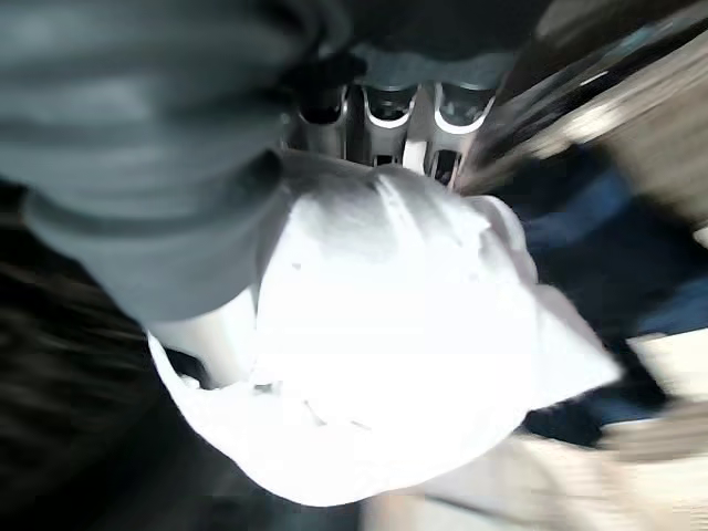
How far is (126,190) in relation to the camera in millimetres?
57

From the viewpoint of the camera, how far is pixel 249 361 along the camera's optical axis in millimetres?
82

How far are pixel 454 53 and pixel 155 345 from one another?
0.304 ft

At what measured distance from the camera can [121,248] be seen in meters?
0.060

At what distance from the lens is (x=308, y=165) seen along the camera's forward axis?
0.320 feet

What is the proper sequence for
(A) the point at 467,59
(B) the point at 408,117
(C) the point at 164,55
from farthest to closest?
(B) the point at 408,117 → (A) the point at 467,59 → (C) the point at 164,55

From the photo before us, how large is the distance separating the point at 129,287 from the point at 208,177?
0.026m

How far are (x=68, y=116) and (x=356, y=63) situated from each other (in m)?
0.056

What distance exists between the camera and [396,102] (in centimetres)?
11.1

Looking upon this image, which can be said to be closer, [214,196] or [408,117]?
[214,196]

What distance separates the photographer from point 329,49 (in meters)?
0.069

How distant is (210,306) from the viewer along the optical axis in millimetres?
73

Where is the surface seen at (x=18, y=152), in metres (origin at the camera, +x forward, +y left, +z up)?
(0.049, 0.045, 0.018)

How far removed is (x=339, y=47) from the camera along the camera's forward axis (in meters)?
0.069

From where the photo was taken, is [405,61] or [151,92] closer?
[151,92]

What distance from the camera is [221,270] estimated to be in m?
0.069

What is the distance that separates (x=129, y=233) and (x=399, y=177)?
64mm

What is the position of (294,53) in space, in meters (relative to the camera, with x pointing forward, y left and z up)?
(0.061, 0.007, 0.039)

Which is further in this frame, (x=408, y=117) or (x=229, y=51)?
(x=408, y=117)

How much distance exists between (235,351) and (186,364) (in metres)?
0.014

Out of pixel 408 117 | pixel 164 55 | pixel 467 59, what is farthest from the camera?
pixel 408 117

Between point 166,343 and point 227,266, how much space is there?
0.028 meters

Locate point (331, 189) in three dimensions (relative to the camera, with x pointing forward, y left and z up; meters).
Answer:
(0.086, 0.002, 0.023)
